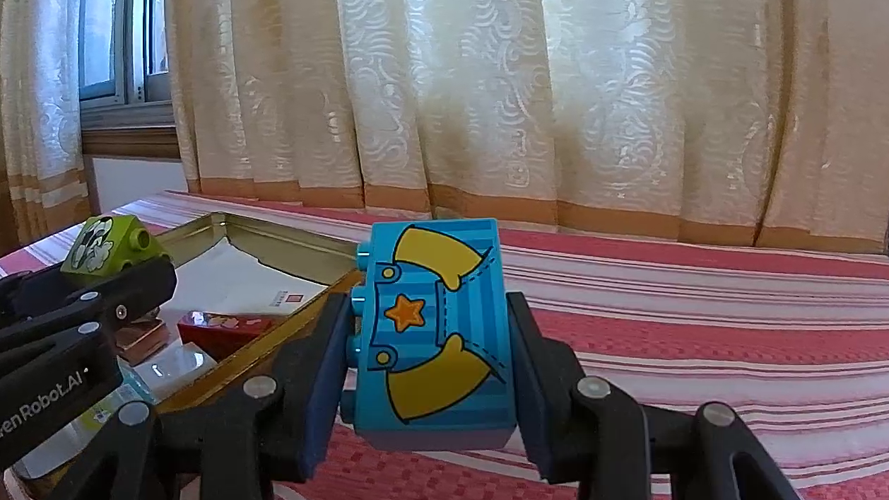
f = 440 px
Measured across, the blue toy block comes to 4.0 cm.
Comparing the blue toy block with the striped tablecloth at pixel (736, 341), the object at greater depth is the striped tablecloth.
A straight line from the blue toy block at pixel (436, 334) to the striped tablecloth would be 29.9 cm long.
